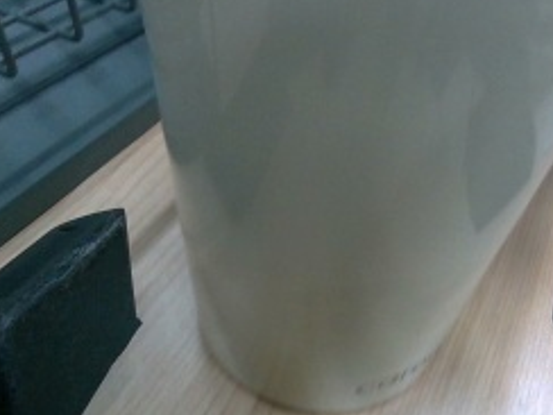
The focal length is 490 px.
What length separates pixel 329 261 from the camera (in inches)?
3.50

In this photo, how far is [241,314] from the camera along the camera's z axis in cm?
11.2

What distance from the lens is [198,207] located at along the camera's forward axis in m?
0.098

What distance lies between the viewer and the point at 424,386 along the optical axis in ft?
0.454

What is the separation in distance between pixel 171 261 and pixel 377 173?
10.8 cm

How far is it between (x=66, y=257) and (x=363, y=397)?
0.280 ft

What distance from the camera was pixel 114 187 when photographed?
18.9cm

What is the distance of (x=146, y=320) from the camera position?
151 millimetres

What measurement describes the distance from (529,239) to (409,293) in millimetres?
107

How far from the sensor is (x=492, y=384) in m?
0.139

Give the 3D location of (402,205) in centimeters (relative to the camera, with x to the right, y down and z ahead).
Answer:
(2.0, 0.0, 7.8)

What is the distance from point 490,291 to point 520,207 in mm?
86

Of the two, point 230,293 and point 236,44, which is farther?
point 230,293

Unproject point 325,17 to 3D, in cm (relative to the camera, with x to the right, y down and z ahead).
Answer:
(0.6, -2.3, 6.0)

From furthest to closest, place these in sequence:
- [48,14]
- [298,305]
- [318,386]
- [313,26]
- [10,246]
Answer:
1. [48,14]
2. [10,246]
3. [318,386]
4. [298,305]
5. [313,26]

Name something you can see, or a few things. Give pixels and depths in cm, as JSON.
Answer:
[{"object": "tumbler", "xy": [352, 164], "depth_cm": 7.3}]

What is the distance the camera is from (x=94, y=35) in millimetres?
212

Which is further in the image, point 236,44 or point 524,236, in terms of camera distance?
point 524,236
